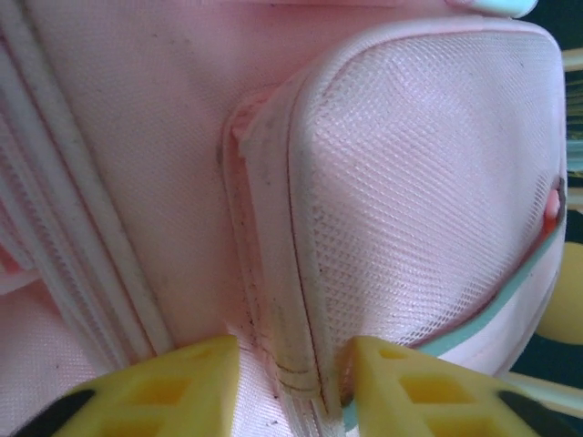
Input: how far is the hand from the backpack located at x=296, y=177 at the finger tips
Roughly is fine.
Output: approx 5 centimetres
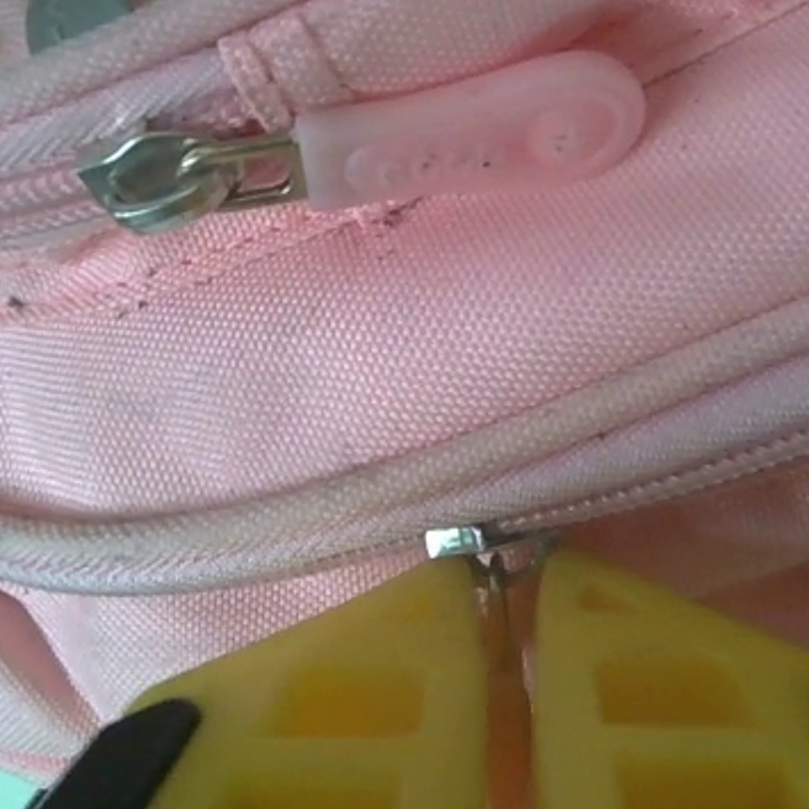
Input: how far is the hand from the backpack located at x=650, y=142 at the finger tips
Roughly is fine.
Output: approx 5 centimetres
